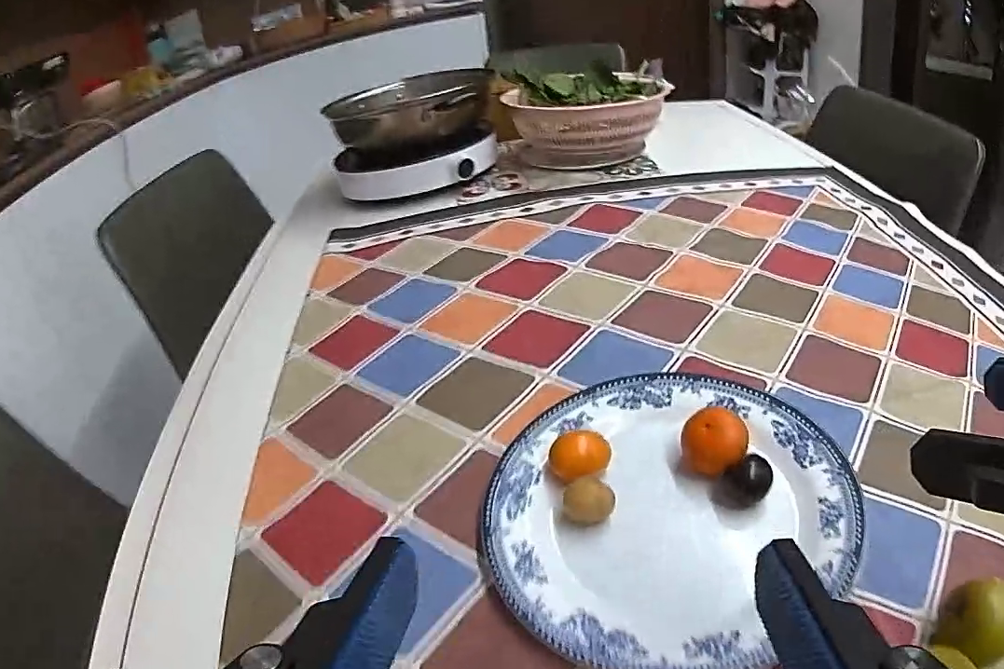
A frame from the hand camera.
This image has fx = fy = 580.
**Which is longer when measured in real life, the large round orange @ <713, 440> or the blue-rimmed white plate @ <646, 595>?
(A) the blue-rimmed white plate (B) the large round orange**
A

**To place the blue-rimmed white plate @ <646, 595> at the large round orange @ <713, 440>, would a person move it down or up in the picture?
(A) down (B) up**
B

